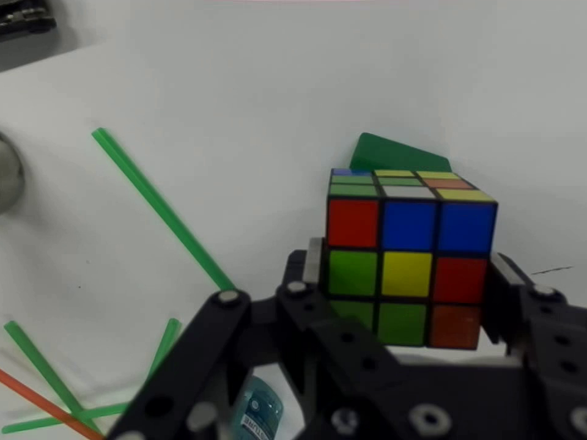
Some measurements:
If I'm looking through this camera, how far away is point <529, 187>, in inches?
8.9in.
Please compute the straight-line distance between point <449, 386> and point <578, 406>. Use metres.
0.022m.
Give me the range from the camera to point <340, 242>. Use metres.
0.148m.
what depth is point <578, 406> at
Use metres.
0.072m.
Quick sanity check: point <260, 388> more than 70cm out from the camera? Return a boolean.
False
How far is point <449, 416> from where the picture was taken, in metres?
0.070m.
